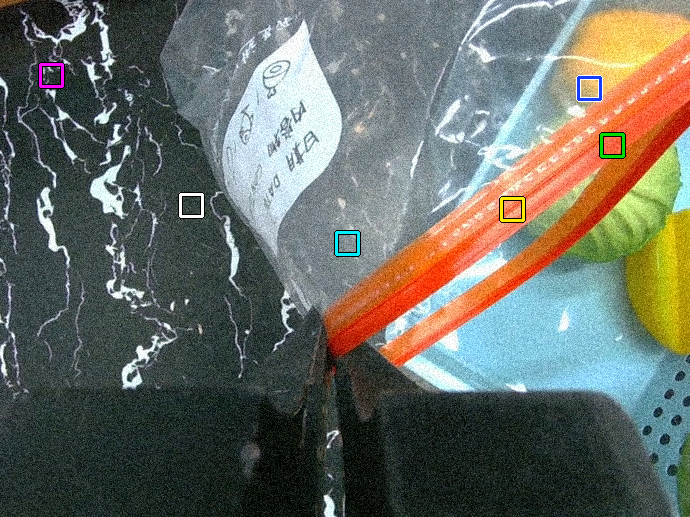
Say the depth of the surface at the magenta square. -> Roughly 13.4 inches.
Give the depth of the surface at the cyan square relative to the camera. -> The camera is 12.6 inches from the surface at the cyan square.
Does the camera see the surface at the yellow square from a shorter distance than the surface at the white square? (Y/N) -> Y
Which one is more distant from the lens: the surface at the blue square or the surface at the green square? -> My answer is the surface at the blue square.
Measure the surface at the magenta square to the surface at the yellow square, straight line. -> I'd say 15.6 inches.
